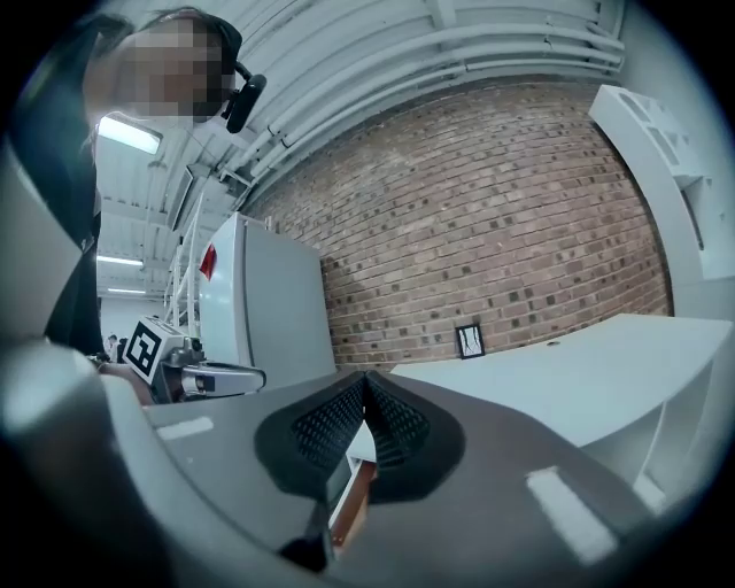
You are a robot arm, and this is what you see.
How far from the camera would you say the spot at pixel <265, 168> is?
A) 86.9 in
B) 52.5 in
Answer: B)
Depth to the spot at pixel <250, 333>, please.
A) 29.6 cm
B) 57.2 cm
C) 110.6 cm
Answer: B)
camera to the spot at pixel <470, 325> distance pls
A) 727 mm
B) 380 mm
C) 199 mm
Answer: A)
